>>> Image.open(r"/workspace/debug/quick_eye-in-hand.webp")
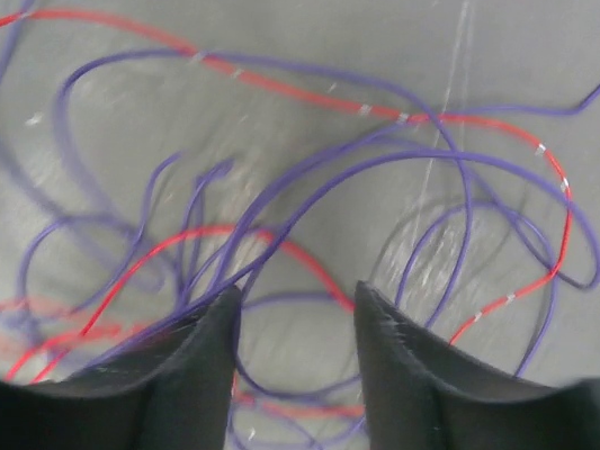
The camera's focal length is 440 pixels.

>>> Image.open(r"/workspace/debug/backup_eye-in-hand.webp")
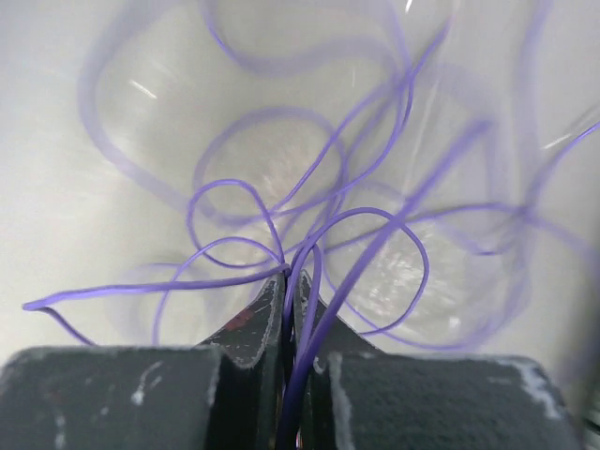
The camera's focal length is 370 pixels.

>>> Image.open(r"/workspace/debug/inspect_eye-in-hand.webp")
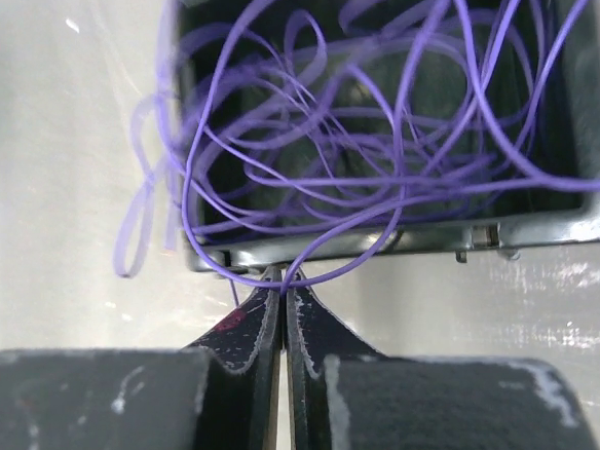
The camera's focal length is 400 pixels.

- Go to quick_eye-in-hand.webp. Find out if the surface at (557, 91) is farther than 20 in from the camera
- no
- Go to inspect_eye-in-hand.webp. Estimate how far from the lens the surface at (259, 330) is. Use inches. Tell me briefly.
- Somewhere near 3.5 in.
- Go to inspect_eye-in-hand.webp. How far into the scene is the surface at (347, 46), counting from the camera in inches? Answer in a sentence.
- It's roughly 8.4 in from the lens.
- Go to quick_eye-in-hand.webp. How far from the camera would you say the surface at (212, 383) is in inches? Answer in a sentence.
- It's about 4.0 in away.
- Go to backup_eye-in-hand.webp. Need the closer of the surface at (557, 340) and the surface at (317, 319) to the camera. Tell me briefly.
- The surface at (317, 319), it seems.
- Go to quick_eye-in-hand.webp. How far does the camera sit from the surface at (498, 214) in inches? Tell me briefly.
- Somewhere near 7.1 in.
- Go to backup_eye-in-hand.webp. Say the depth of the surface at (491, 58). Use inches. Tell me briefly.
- Roughly 7.5 in.
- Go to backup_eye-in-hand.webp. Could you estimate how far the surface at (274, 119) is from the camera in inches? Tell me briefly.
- 8.1 in or so.
